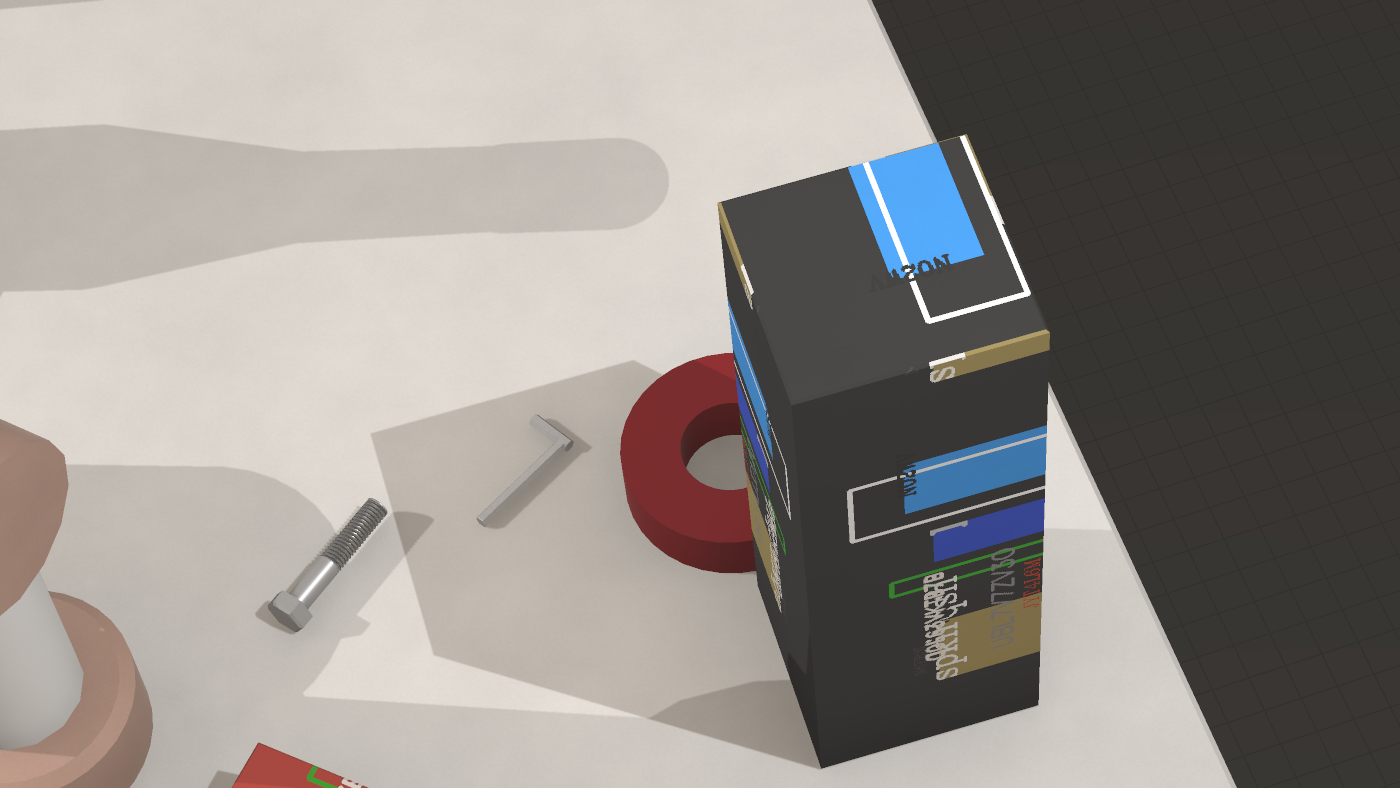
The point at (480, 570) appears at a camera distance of 112.1 cm.
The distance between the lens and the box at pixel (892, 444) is 93.3 cm.
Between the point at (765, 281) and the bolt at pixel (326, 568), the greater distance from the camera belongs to the bolt at pixel (326, 568).
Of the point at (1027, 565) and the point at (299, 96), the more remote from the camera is the point at (299, 96).
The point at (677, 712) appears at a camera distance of 109.0 cm.
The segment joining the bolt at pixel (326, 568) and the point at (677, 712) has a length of 12.0 cm.
